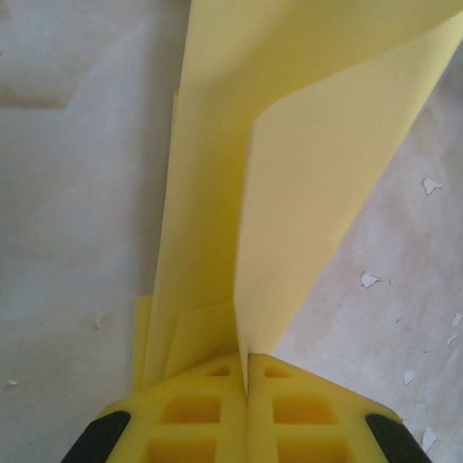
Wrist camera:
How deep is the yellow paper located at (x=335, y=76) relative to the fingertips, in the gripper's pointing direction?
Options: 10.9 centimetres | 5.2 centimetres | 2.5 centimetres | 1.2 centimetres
2.5 centimetres

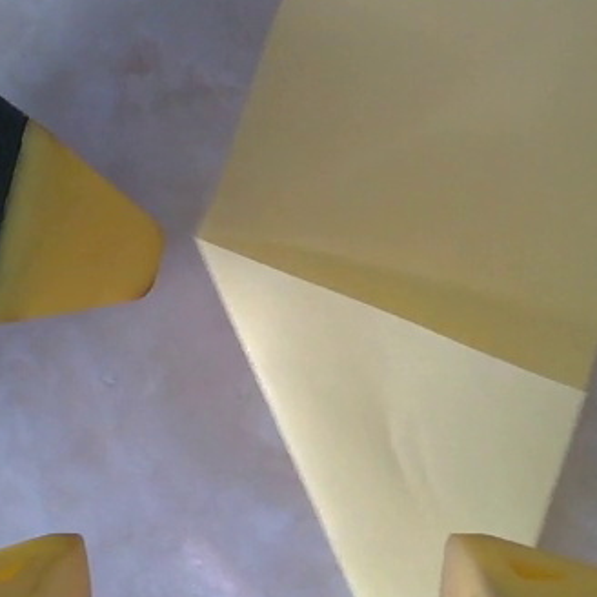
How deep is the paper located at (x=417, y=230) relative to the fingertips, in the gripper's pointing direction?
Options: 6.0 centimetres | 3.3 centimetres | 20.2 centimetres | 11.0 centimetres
11.0 centimetres

